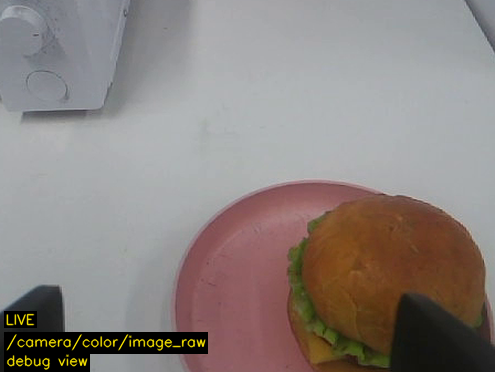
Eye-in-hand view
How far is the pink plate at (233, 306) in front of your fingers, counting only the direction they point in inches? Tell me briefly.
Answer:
8.8 in forward.
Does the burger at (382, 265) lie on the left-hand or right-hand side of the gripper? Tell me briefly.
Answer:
Right, that's it.
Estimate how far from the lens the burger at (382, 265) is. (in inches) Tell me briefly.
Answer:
Looks like 11.5 in.
